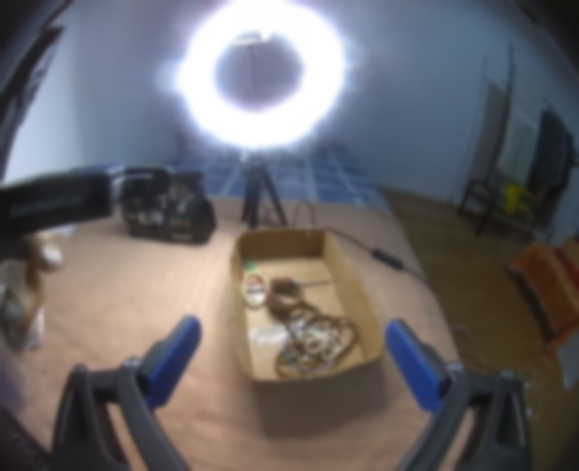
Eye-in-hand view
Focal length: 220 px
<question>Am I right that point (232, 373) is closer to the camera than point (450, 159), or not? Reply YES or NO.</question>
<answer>YES</answer>
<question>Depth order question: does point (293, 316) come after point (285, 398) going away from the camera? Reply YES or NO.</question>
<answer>YES</answer>
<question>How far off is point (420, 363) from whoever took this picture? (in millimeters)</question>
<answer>70 mm</answer>
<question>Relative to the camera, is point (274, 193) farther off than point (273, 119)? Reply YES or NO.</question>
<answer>YES</answer>
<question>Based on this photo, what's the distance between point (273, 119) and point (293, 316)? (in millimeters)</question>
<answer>318 mm</answer>
